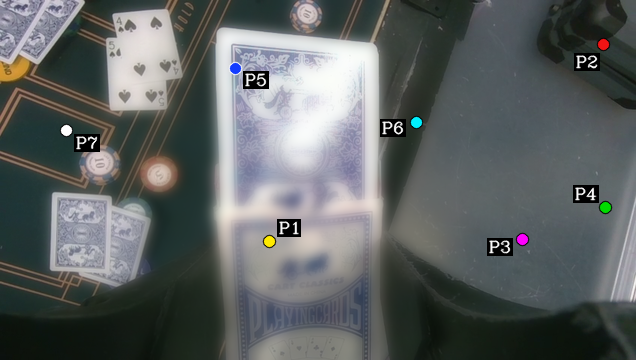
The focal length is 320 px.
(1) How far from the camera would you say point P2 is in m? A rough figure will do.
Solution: 0.45 m
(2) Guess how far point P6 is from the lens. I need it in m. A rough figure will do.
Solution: 0.46 m
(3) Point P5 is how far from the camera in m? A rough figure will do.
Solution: 0.12 m
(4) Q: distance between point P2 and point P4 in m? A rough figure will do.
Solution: 0.25 m
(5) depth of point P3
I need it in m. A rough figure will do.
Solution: 0.48 m
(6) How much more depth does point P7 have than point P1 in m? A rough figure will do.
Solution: 0.24 m
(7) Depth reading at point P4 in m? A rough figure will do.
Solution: 0.52 m
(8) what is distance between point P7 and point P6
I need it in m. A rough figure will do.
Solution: 0.43 m
